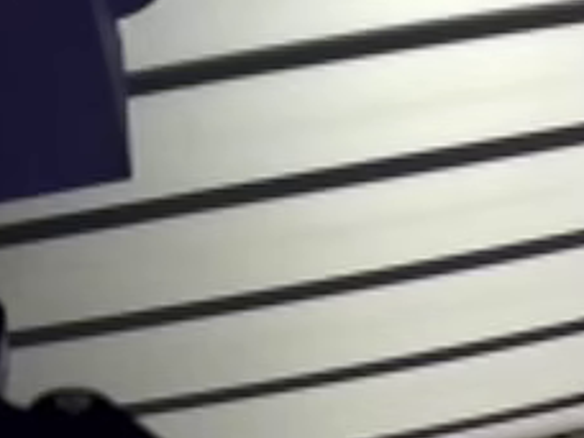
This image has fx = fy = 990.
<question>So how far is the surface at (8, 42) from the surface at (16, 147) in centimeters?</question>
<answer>2.8</answer>
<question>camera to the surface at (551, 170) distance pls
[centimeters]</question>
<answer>35.6</answer>
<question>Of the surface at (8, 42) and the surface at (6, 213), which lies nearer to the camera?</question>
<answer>surface at (8, 42)</answer>
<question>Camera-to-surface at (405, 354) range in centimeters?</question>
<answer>41.0</answer>
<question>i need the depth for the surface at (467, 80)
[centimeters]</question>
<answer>32.5</answer>
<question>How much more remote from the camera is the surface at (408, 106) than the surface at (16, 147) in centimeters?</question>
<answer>9.8</answer>
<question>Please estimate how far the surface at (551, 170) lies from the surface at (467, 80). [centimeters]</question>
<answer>5.6</answer>
